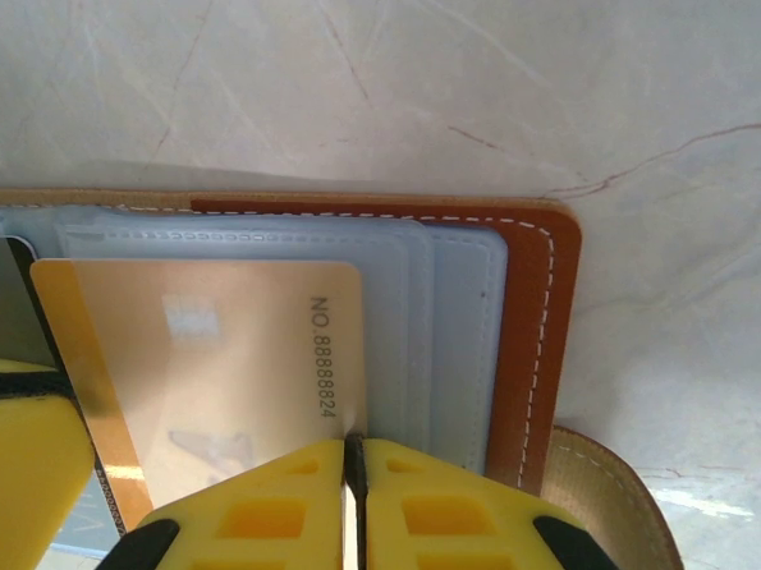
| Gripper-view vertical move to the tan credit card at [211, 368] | up |
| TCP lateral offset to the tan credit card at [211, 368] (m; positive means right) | -0.025 |
